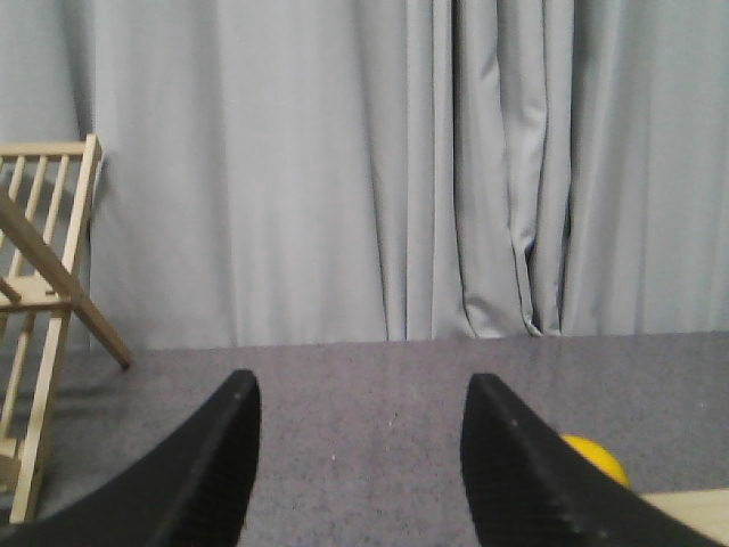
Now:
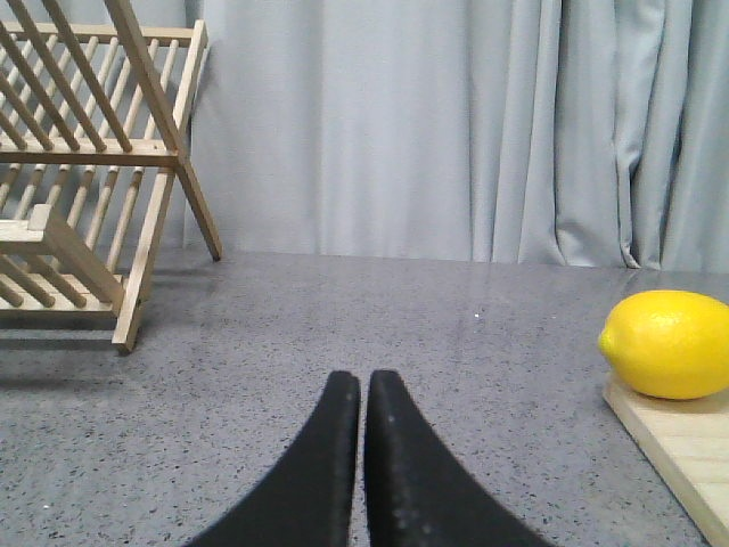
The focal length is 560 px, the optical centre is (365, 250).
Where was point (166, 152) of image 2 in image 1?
[58, 298]
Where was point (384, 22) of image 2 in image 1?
[285, 120]
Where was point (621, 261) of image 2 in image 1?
[525, 331]
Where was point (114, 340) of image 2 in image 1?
[12, 519]
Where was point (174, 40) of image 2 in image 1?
[65, 156]
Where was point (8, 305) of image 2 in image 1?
out of view
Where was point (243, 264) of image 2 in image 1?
[154, 373]
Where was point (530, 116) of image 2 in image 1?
[431, 206]
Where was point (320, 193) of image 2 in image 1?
[233, 285]
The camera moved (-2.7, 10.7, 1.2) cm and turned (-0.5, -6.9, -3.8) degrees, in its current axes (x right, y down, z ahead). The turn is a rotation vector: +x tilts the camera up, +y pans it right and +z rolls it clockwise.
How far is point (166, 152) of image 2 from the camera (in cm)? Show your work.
Same point in image 1: (58, 298)
Lens distortion: small
Without the rotation = (58, 298) rotated by (0.5, 6.9, 3.8) degrees = (139, 273)
Disparity in y = 273 - 152 = 121 px
Pixels from centre = 273 - 250 = 23 px
Depth = (focal length × move down - pixels from centre × move ahead) / disparity = (560 × 10.7 - 23 × 1.2) / 121 = (5992 - 27.6) / 121 = 5964.4 / 121 = 49.3 cm
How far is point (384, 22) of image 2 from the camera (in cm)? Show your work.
Same point in image 1: (285, 120)
Lens distortion: small
Without the rotation = (285, 120) rotated by (0.5, 6.9, 3.8) degrees = (362, 113)
Disparity in y = 113 - 22 = 91 px
Pixels from centre = 113 - 250 = -137 px
Depth = (focal length × move down - pixels from centre × move ahead) / disparity = (560 × 10.7 - (-137) × 1.2) / 91 = (5992 - (-164.4)) / 91 = 6156.4 / 91 = 67.7 cm
